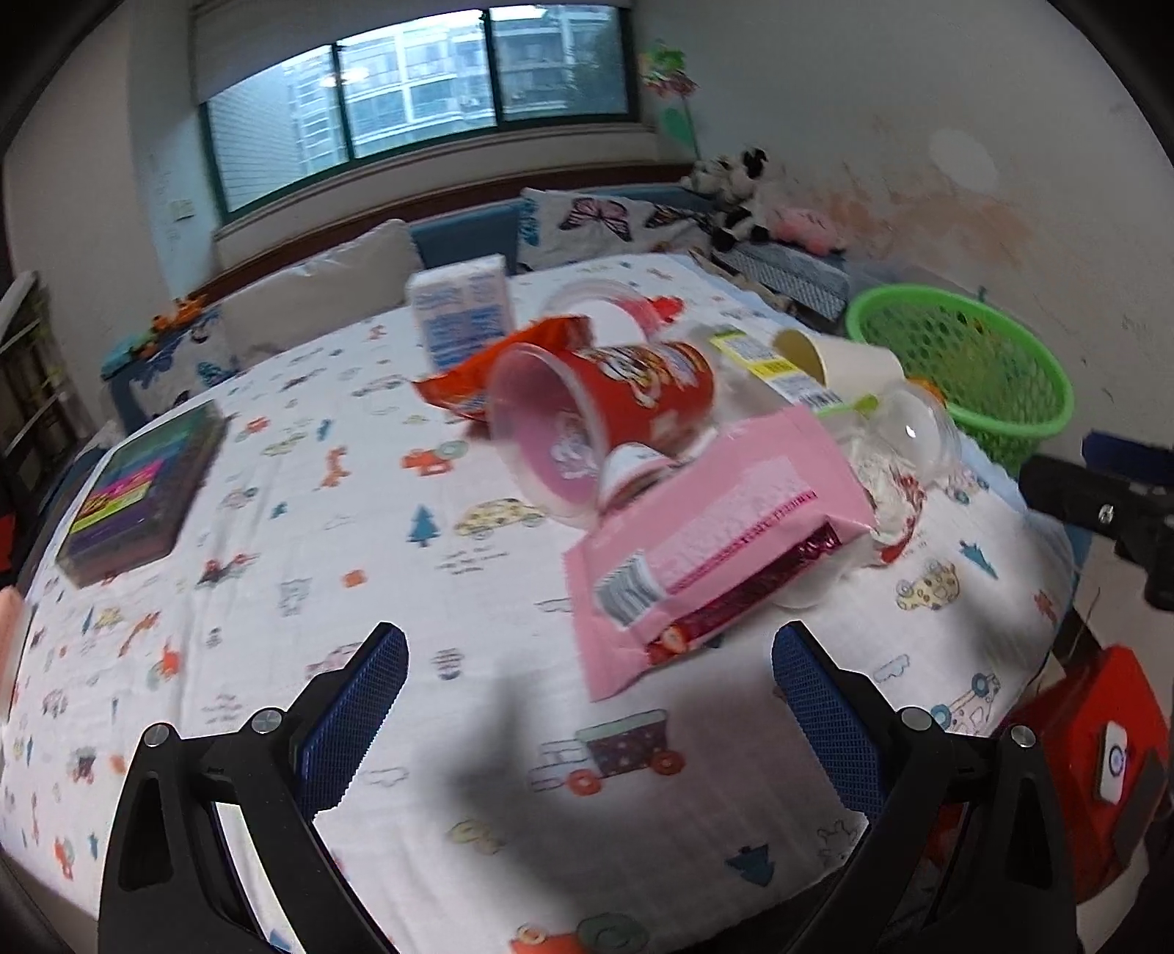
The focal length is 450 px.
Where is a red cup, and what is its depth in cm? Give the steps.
Pixel: (560, 412)
Opposite edges: (493, 436), (697, 432)
Span in pixels = sqrt((697 - 493)^2 + (436 - 432)^2) = 204 px
Physical span ≈ 11.6 cm
Depth = focal length * physical span / span in pixels = 450 * 11.6 / 204 = 25.6 cm
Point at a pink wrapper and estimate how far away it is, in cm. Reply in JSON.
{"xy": [772, 494], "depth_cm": 12.9}
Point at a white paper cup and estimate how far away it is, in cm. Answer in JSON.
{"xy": [853, 369], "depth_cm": 23.4}
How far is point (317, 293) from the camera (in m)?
0.935
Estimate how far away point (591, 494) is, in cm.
24.6
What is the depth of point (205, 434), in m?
0.341
